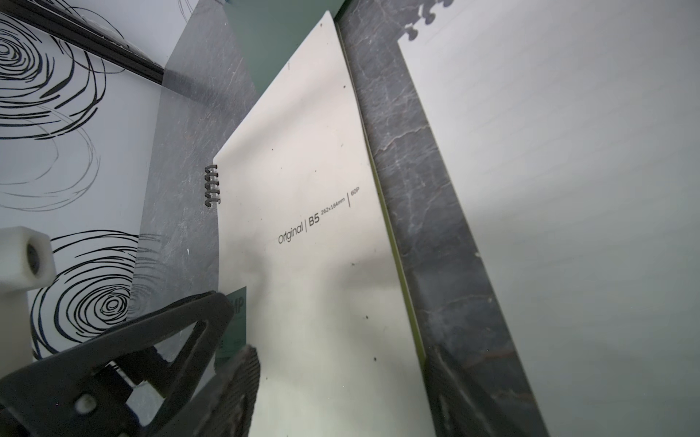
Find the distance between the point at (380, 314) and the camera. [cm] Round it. 11 centimetres.
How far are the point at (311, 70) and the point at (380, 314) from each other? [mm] It's about 156 millimetres.
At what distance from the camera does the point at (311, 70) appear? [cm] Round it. Close to 17 centimetres.
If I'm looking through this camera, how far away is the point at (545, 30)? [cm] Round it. It's roughly 9 centimetres from the lens.
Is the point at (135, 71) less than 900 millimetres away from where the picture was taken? yes
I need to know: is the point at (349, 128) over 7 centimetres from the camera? yes
